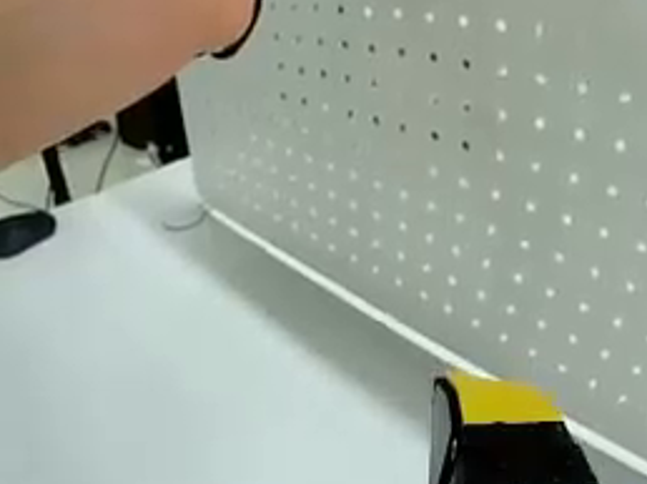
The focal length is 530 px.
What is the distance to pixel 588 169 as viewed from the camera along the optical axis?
270mm

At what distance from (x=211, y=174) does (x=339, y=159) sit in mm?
220

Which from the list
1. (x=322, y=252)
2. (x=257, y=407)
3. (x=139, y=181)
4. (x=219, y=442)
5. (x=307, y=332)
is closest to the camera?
(x=219, y=442)

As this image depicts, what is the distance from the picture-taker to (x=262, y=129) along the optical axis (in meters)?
0.484

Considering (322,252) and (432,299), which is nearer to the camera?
(432,299)

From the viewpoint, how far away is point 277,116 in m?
0.459

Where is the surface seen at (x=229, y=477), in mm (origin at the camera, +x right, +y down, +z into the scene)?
(-52, 162, 333)

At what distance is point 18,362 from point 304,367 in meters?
0.252

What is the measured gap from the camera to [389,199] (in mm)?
399

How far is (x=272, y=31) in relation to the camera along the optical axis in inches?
16.12

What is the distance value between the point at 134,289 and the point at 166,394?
0.511 feet

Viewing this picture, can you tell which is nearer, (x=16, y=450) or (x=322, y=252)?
(x=16, y=450)

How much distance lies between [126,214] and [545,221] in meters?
0.519

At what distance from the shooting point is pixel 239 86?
48.0 cm

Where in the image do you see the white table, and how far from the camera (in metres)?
(171, 472), 0.334 metres

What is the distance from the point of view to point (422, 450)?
0.349 meters

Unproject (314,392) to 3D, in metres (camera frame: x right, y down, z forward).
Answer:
(-0.002, 0.116, 0.401)

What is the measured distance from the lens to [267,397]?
396 millimetres
